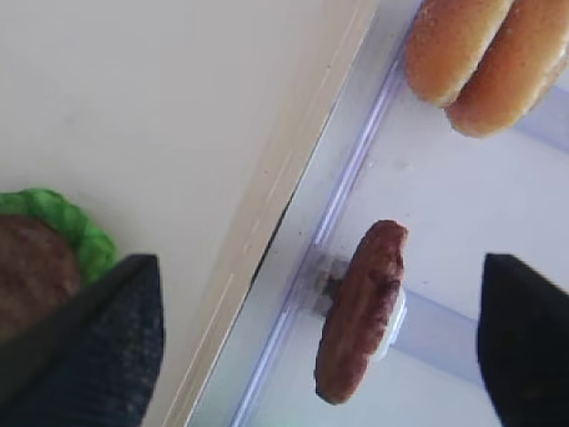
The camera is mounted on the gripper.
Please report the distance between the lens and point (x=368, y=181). around 35.8 centimeters
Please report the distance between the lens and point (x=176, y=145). around 35.3 centimeters
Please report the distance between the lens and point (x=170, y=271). around 35.4 centimeters
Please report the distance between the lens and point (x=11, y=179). around 35.4 centimeters
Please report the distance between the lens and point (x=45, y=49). around 35.3 centimeters
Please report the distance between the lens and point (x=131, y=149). around 35.3 centimeters
